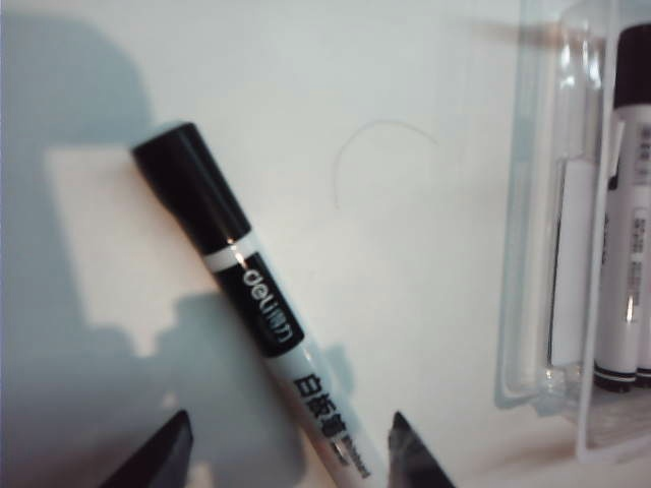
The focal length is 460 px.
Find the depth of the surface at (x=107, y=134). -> 11.6 centimeters or so.
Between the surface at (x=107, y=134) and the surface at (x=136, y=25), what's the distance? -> About 2.9 centimeters.
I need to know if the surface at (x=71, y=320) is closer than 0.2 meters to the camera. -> Yes.
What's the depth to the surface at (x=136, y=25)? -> Looks like 11.7 centimeters.
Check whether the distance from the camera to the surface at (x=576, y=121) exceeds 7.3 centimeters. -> Yes.
